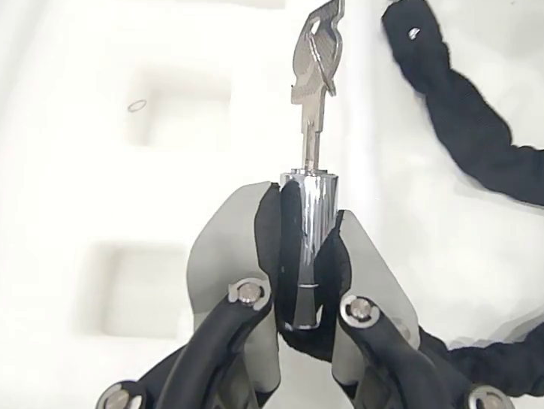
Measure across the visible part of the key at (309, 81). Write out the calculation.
Physical size ≈ 1.3 cm
Opposite edges: (296, 80), (334, 85)
Size in the image = √((334 - 296)² + (85 - 80)²) = 38 px
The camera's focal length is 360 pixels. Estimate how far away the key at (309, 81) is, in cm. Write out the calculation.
Distance from the camera = focal length · physical size / size in the image = 360 · 1.3 / 38 = 12.3 cm
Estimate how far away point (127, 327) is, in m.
0.163
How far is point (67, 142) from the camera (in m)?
0.182
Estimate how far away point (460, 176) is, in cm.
21.6
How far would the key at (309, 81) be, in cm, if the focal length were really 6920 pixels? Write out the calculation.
Distance from the camera = focal length · physical size / size in the image = 6920 · 1.3 / 38 = 236.7 cm
